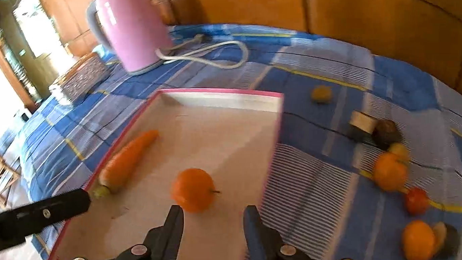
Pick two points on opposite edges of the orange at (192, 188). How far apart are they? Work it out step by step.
True size ≈ 4.0 cm
Edges: (178, 174), (209, 205)
Apparent size = √((209 − 178)² + (205 − 174)²) = 44 px
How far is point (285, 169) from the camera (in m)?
0.201
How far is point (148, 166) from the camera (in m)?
0.243
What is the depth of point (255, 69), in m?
0.328
